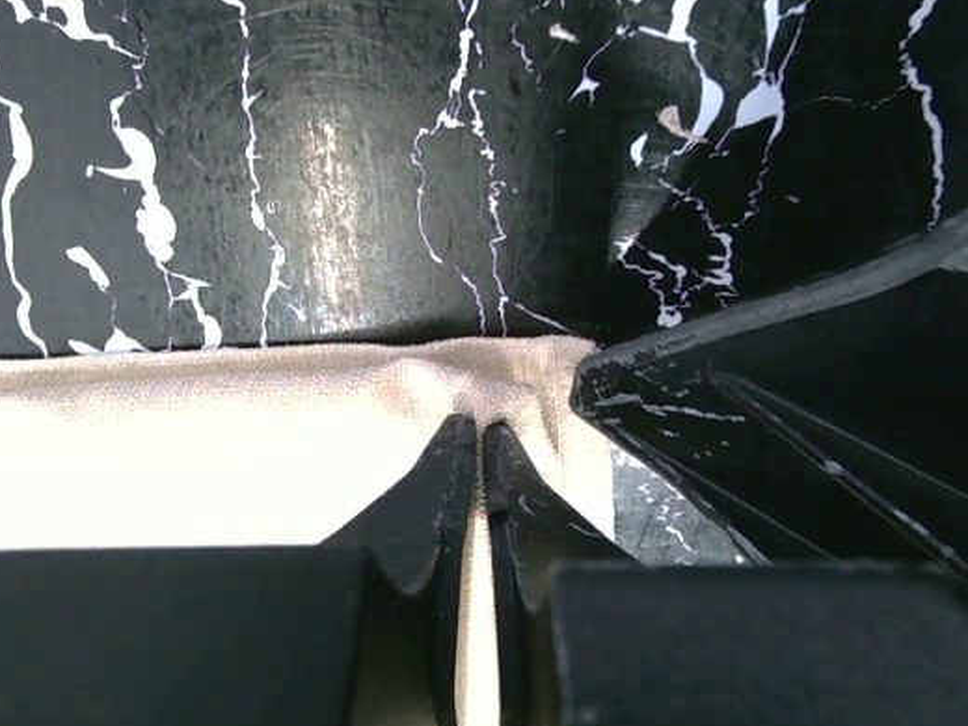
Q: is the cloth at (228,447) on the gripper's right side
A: no
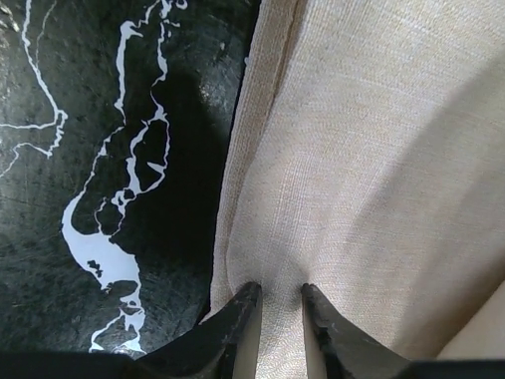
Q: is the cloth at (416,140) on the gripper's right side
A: yes
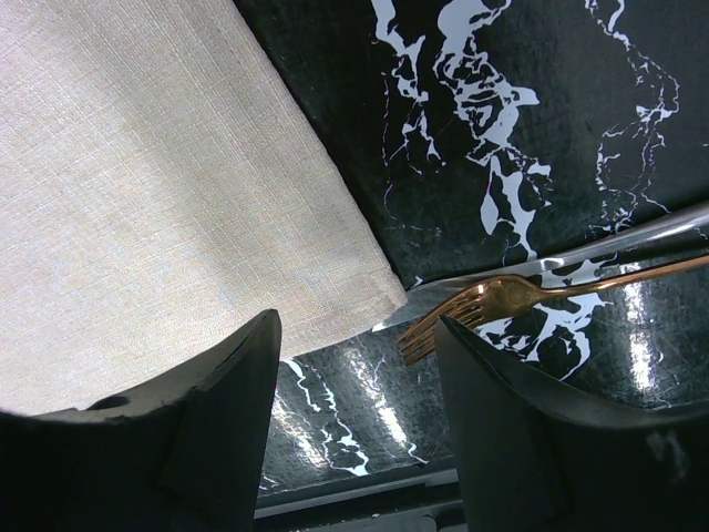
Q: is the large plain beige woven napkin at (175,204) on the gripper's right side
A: no
